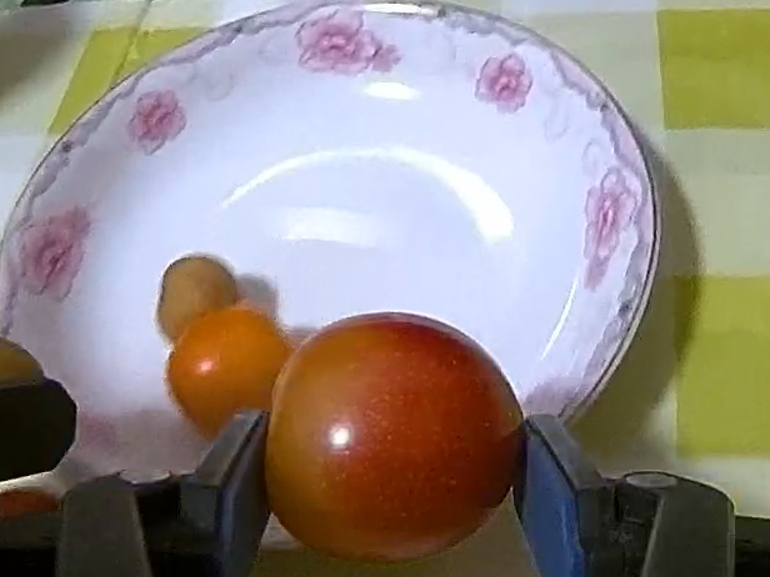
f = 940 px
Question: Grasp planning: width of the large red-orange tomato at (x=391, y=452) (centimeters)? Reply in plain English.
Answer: Looks like 3.5cm.

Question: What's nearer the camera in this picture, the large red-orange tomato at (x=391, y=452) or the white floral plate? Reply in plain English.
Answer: Closer: the large red-orange tomato

